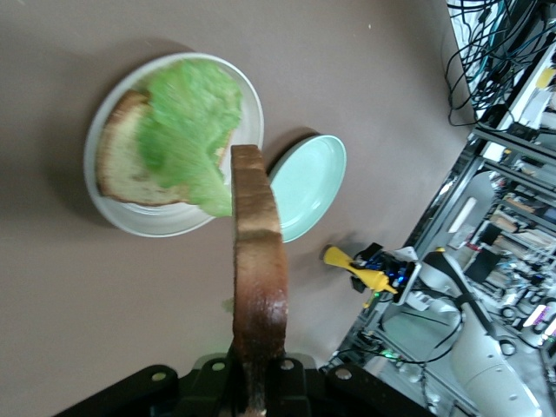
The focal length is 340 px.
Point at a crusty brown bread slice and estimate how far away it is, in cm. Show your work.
Pixel: (261, 264)
Edge pixels: (234, 280), (286, 279)
Apparent span = √((286 − 234)² + (280 − 279)²) = 52 px
Physical span ≈ 1.7 cm
Distance = focal length × physical span ÷ apparent span = 340 × 1.7 ÷ 52 = 11.1 cm
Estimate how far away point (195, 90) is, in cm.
31.3
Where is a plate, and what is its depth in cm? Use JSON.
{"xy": [172, 219], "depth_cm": 39.0}
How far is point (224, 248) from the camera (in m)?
0.522
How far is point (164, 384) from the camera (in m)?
0.106
